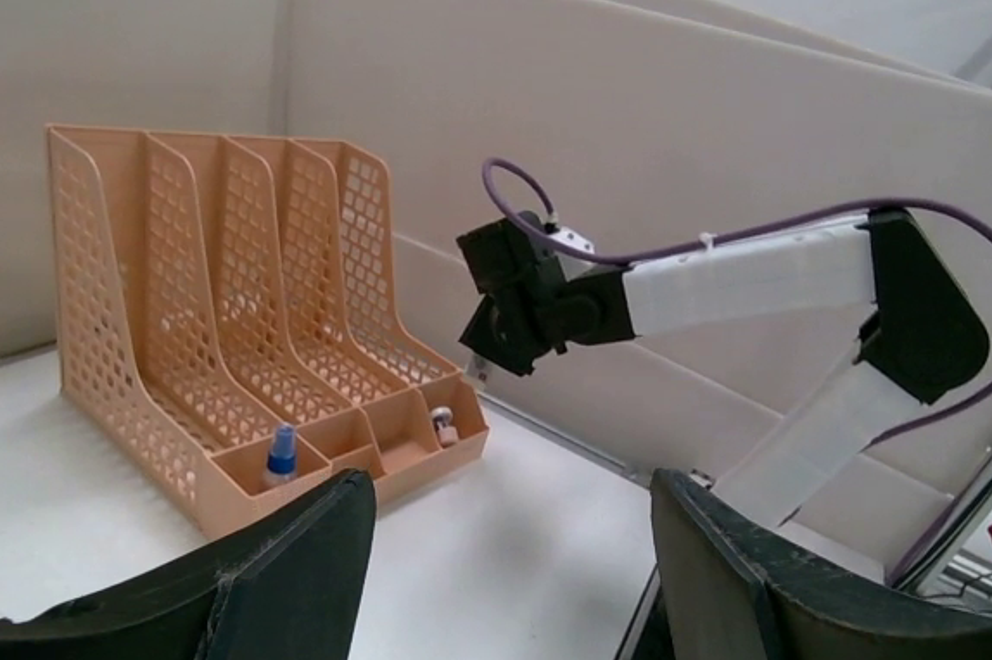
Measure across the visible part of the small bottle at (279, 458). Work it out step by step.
Real size ≈ 5.1 cm
Edge pixels: (279, 425), (279, 484)
Apparent size = 484 - 425 = 59 px
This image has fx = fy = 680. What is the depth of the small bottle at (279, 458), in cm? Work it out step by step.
Distance from the camera = focal length × real size / apparent size = 680 × 5.1 / 59 = 58.8 cm
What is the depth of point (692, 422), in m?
0.91
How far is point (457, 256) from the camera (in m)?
0.95
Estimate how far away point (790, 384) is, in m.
0.83
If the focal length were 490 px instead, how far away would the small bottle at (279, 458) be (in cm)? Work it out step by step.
Distance from the camera = focal length × real size / apparent size = 490 × 5.1 / 59 = 42.4 cm
